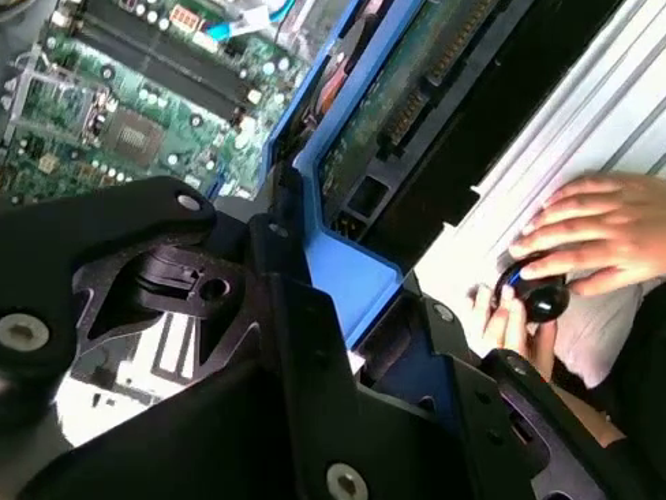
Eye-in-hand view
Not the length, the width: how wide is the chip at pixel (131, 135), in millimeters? About 43 millimeters across.
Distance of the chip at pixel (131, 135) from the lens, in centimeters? Roughly 43.3 centimeters.
